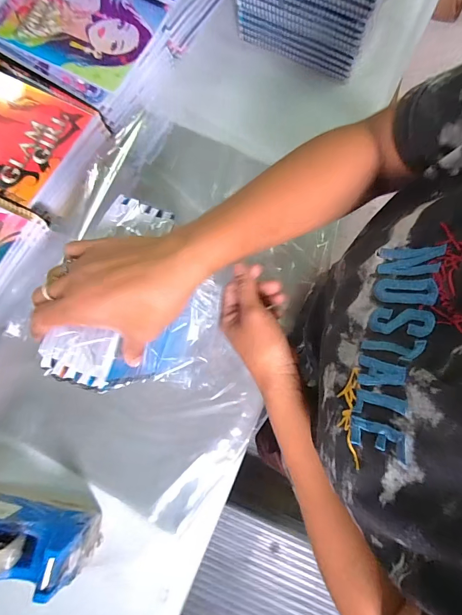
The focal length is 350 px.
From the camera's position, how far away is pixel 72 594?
43.4 centimetres

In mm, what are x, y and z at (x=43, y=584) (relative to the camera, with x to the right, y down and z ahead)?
(-177, 261, 360)

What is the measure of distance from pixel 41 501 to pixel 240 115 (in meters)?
0.594

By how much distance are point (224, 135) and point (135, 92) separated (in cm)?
14.3

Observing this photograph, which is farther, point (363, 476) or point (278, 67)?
point (278, 67)

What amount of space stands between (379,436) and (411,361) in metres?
0.050

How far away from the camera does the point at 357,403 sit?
23.2cm

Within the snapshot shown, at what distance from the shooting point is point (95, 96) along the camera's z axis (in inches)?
17.95

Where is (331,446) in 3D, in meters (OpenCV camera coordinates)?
(0.071, 0.095, 0.248)

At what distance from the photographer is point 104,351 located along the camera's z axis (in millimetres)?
279

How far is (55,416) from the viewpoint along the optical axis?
17.53 inches

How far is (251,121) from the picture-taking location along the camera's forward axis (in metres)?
0.535

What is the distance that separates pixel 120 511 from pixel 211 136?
0.526 meters

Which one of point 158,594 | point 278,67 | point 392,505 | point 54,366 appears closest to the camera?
point 392,505

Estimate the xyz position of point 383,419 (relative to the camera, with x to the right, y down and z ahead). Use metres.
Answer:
(0.091, 0.065, 0.208)

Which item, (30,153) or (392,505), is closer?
(392,505)

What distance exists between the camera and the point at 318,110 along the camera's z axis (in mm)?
536

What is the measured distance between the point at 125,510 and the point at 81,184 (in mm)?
433

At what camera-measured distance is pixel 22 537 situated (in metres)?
0.392

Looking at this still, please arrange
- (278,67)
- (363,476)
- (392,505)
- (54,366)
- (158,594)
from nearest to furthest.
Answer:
1. (392,505)
2. (363,476)
3. (54,366)
4. (158,594)
5. (278,67)

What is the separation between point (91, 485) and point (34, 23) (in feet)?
2.044

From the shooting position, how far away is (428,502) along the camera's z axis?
0.583 ft

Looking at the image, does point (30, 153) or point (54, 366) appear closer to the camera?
point (54, 366)
